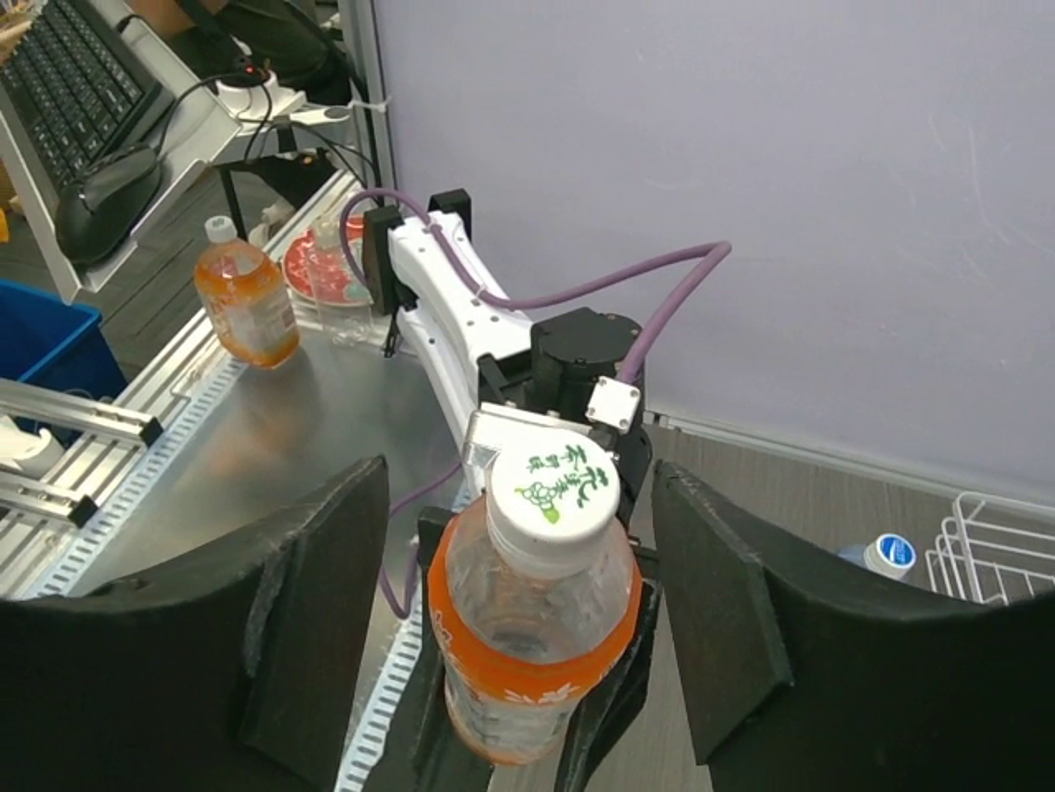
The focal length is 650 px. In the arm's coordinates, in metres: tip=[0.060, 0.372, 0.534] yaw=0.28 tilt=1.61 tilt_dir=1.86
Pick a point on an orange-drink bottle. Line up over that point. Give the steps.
Orange-drink bottle: pixel (533, 576)
Going straight down, the gripper lands at: (517, 473)
Offset right in the picture ≈ 0.005 m
Offset up in the picture ≈ -0.017 m
Picture right, in the arm's axes = (cos(yaw), sin(yaw)) = (cos(0.28), sin(0.28)) = (0.961, 0.276)
Picture up, in the arm's axes = (-sin(yaw), cos(yaw)) = (-0.276, 0.961)
Move = offset right * picture right + offset up * picture up = 0.005 * (0.961, 0.276) + (-0.017) * (-0.276, 0.961) = (0.009, -0.015) m
New position = tip + move = (0.060, 0.372) + (0.009, -0.015) = (0.069, 0.357) m
Length of the move = sqrt(0.009^2 + (-0.015)^2) = 0.017 m
Lined up already (within 0.02 m)? 0.017 < 0.02, so yes
